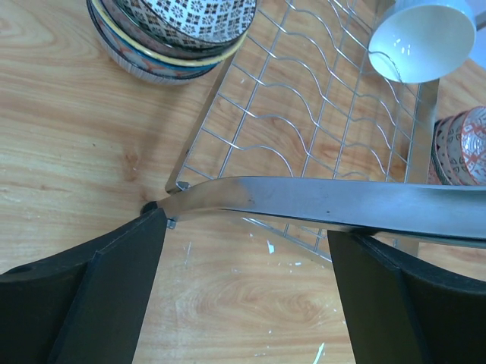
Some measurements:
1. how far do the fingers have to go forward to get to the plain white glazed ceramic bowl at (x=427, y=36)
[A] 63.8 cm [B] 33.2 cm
B
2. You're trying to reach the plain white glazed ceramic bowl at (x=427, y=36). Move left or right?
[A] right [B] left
A
